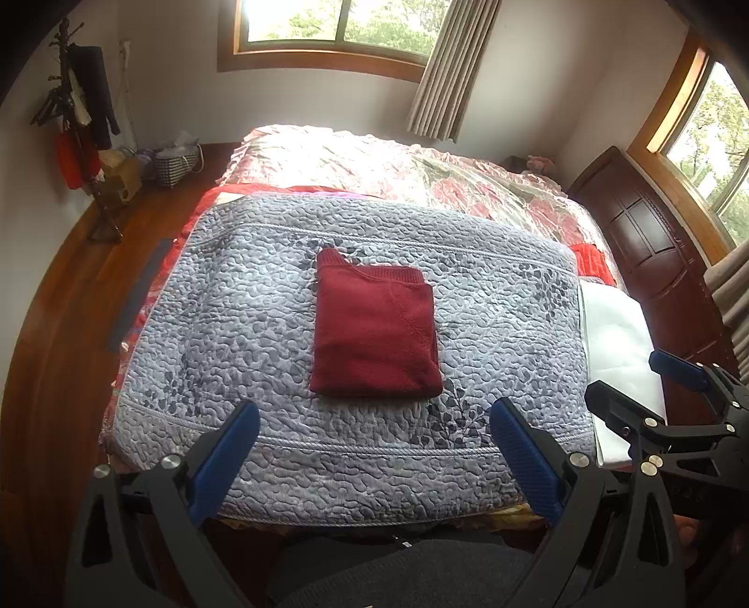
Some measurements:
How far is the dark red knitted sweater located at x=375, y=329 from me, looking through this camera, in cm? 52.1 centimetres
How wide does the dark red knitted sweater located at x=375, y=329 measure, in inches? 8.9 inches
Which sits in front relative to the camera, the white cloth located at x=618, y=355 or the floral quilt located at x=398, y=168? The white cloth
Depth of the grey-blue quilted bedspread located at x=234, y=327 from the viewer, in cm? 51.6 centimetres
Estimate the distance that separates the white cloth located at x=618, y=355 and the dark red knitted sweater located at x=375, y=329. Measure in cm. 77.4 centimetres
